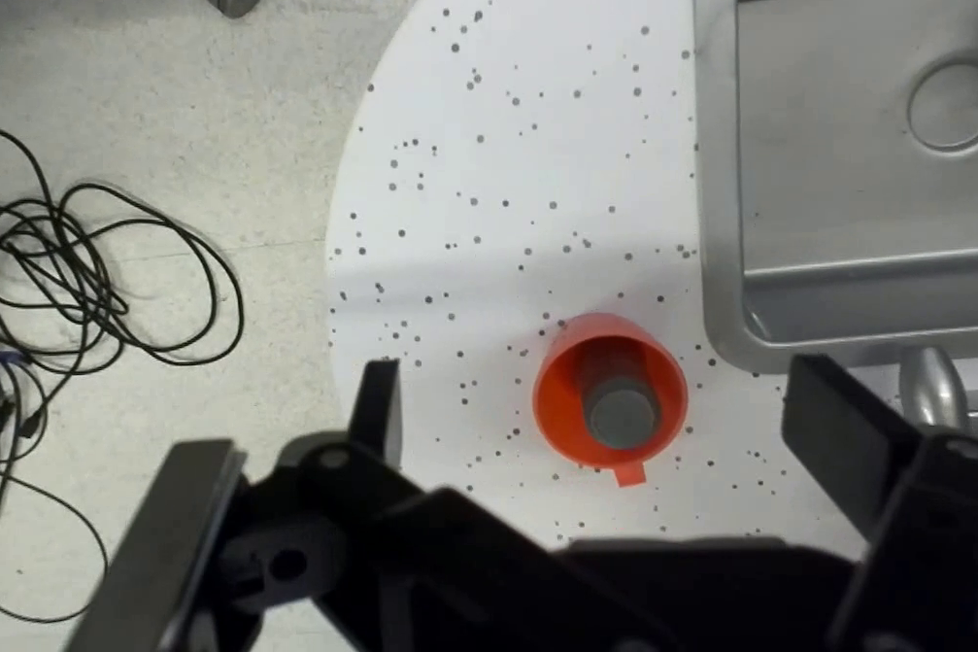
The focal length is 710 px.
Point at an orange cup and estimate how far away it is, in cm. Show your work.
Location: (603, 357)
Edges: (547, 354), (671, 440)
Size in pixels = sqrt((671 - 547)^2 + (440 - 354)^2) = 151 px
Real size ≈ 5.9 cm
Distance = focal length * real size / size in pixels = 710 * 5.9 / 151 = 27.7 cm
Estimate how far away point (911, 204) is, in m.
0.341
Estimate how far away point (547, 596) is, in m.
0.077
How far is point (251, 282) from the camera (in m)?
0.931
